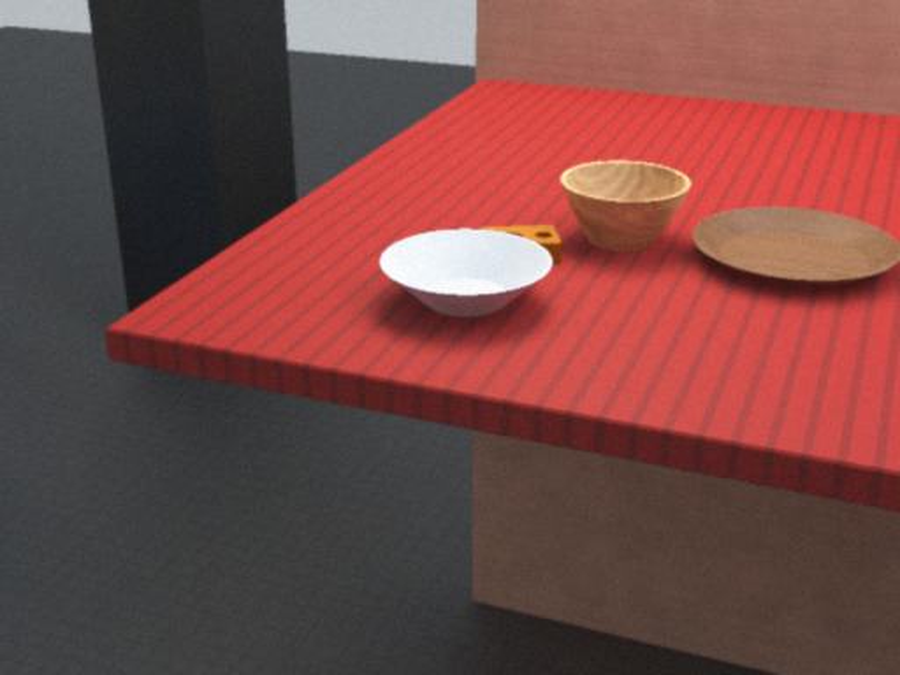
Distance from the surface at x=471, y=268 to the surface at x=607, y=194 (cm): 19.8
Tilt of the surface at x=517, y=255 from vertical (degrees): 46
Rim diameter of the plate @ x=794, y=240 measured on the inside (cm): 18.0
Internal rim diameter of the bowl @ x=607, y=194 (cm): 11.2
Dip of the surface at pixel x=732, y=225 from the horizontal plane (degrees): 33
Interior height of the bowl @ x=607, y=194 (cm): 5.6
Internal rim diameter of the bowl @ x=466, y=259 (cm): 13.9
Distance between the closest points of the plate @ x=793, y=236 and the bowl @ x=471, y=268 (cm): 15.0
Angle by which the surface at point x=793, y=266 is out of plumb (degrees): 90
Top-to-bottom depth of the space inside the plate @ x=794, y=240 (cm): 1.6
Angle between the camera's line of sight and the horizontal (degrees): 26
